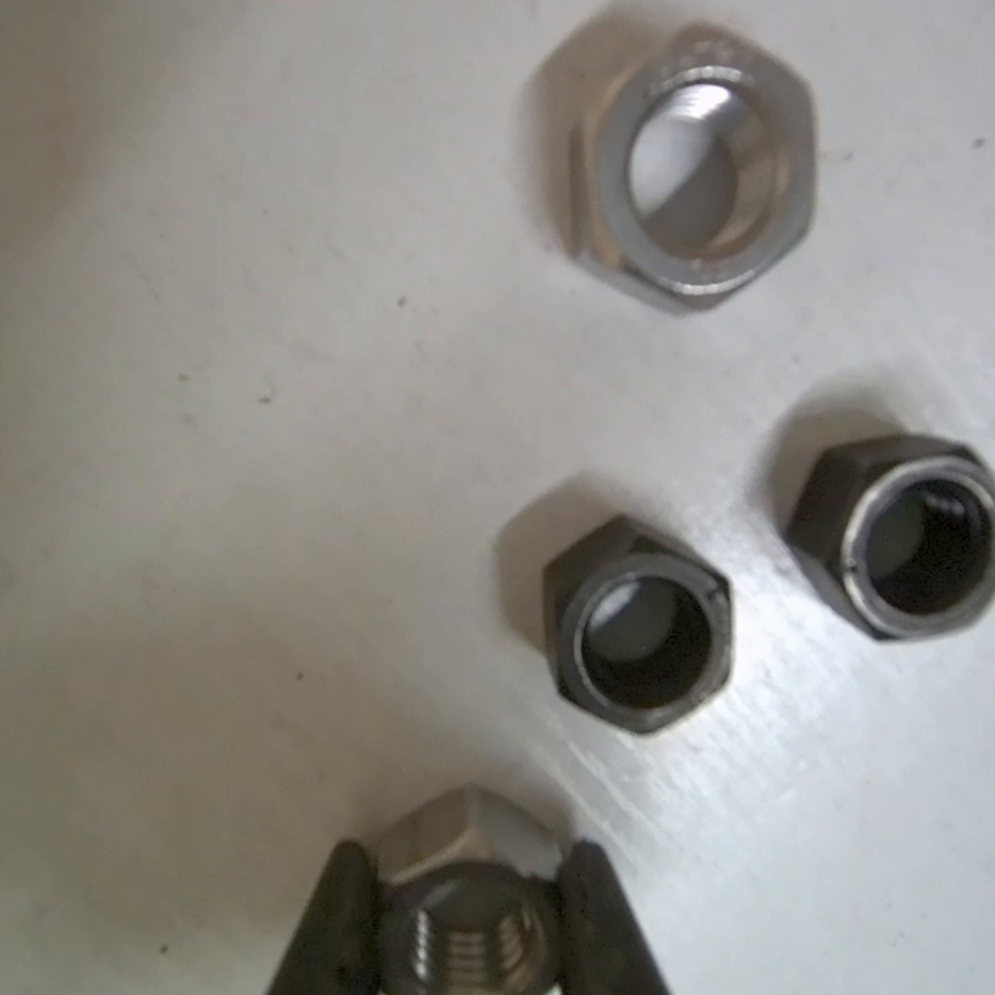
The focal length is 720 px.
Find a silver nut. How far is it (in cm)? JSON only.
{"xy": [698, 139], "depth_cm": 7.9}
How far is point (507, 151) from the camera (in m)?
0.08
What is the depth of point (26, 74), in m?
0.08
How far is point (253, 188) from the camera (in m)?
0.08
